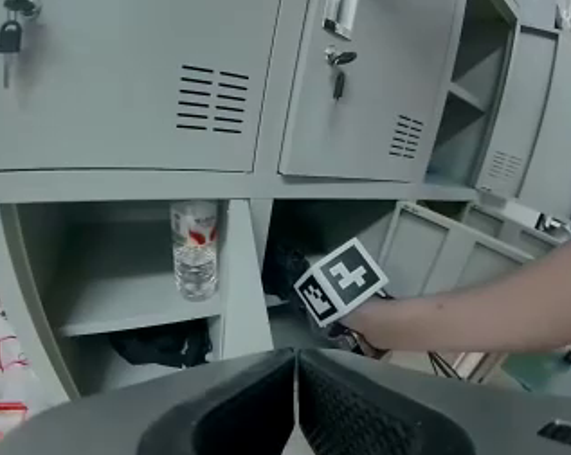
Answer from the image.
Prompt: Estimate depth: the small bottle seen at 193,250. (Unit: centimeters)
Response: It's about 38.7cm away.

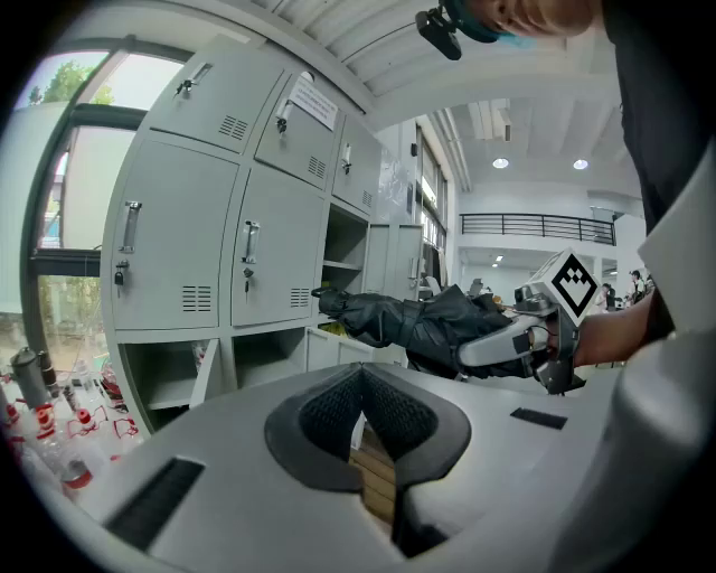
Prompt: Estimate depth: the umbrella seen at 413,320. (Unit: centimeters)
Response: It's about 19.4cm away.

